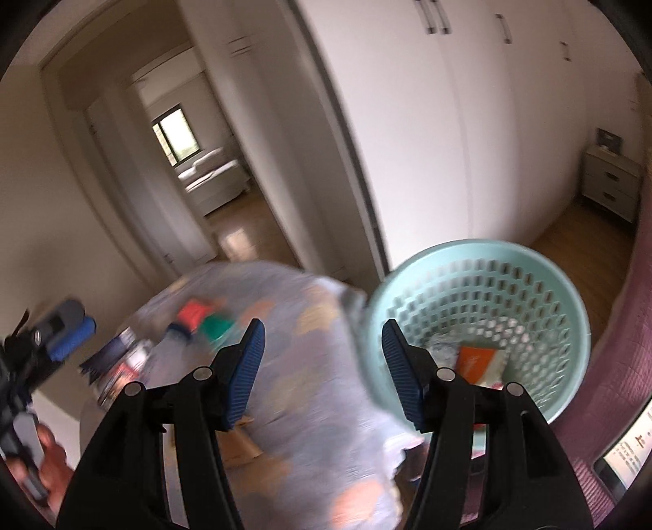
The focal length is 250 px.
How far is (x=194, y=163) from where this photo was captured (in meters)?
4.166

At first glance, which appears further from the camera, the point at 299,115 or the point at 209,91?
the point at 209,91

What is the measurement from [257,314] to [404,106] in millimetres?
529

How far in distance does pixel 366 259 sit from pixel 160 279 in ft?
4.143

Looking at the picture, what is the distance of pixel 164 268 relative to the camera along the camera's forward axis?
2.237 meters

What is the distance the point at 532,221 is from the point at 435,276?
1143 millimetres

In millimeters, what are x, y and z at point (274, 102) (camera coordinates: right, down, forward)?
(-213, -677, 876)

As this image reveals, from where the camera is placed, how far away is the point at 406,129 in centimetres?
50.3

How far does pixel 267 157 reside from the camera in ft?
3.256

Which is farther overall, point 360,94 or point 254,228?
point 254,228

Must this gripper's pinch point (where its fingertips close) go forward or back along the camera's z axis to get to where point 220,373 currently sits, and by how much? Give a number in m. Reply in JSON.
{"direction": "back", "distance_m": 0.054}

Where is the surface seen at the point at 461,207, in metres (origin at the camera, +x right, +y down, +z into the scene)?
(0.434, -0.182, 0.702)

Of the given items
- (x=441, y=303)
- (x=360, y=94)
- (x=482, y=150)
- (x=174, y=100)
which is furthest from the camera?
(x=174, y=100)

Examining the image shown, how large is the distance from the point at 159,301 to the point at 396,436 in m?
0.498

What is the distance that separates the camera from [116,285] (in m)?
0.849

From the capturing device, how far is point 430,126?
52.3 centimetres

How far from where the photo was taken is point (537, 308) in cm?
25.6

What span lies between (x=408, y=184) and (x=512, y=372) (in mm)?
482

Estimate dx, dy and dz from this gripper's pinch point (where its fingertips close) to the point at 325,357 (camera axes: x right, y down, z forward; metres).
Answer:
(-0.001, 0.059, 0.118)

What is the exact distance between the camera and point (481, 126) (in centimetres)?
57.8

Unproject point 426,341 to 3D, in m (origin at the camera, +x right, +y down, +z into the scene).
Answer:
(0.169, 0.129, 0.387)

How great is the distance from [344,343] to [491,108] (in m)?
0.830

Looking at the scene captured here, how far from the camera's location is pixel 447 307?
0.375 m

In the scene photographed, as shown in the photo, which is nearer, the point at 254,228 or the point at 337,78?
the point at 337,78

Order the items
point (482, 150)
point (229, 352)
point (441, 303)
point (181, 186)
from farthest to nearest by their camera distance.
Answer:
point (181, 186) > point (482, 150) > point (441, 303) > point (229, 352)

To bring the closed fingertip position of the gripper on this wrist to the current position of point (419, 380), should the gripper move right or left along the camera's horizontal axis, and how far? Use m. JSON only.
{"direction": "right", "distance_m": 0.031}

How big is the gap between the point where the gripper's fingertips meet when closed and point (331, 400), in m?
0.120
